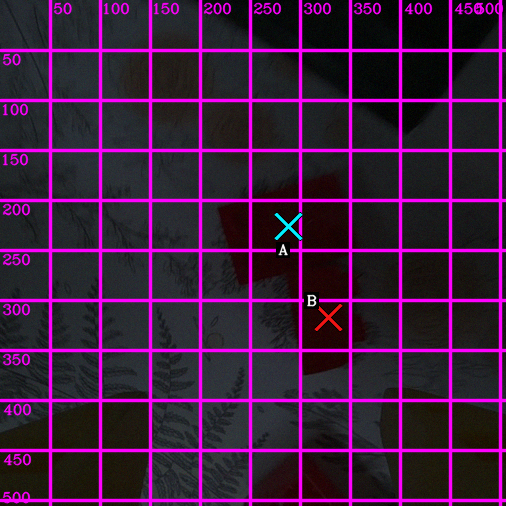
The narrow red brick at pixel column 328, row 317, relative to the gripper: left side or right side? Right.
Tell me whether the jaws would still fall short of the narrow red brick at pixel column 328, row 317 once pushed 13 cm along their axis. No.
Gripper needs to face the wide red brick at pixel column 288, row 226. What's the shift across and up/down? Right by 0.9 cm, up by 1.5 cm.
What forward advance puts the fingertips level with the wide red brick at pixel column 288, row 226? 7.5 cm.
